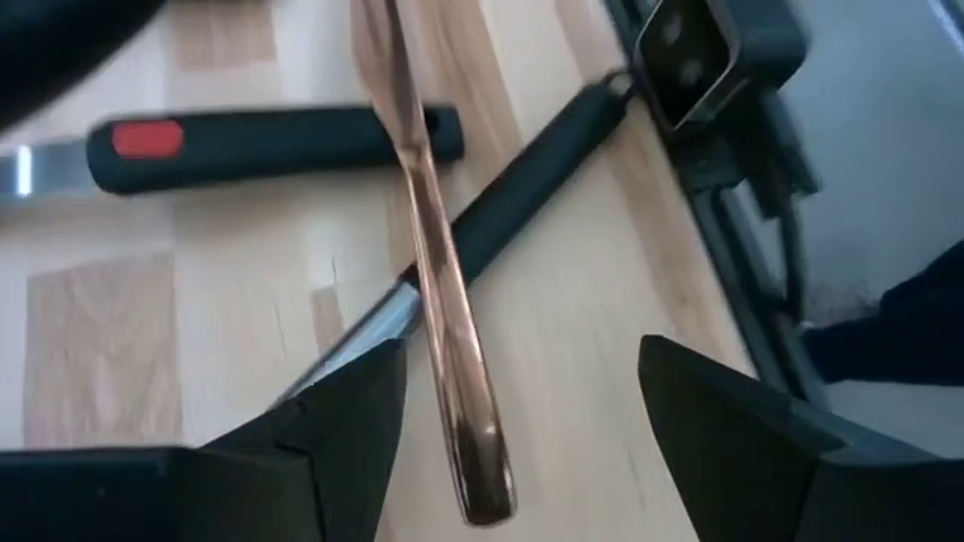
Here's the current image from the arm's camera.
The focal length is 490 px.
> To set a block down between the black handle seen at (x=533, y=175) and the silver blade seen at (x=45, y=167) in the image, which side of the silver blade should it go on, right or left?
right
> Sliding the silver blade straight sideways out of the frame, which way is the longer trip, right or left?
right
